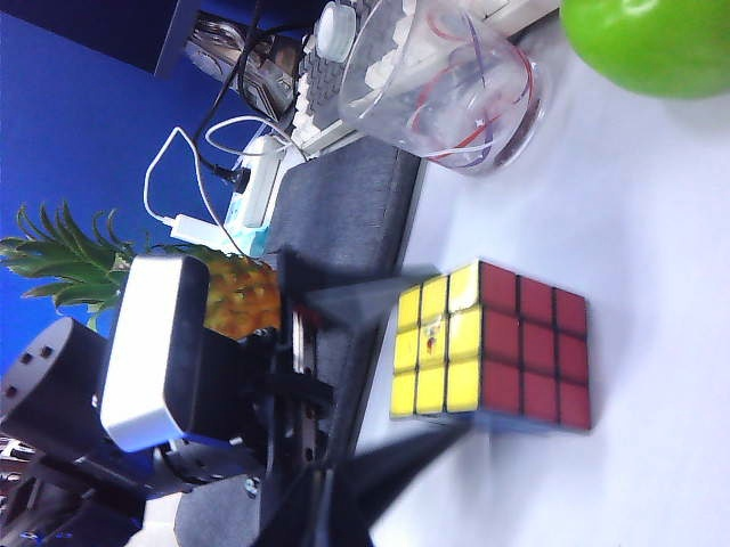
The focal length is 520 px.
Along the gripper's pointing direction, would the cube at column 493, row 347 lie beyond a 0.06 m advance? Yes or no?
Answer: Yes.
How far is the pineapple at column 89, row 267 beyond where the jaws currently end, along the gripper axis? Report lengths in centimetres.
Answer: ~25.4 cm.
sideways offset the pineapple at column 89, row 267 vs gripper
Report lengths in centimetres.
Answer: Left: 19.8 cm.
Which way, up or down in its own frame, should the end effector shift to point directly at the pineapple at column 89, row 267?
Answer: Down.
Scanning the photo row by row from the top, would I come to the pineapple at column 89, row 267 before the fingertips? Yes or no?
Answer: Yes.
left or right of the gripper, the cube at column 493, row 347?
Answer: Right.
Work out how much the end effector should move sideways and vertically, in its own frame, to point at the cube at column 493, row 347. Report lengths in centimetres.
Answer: Right: 5.3 cm, down: 4.4 cm.
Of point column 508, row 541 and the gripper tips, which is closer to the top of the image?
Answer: The gripper tips.
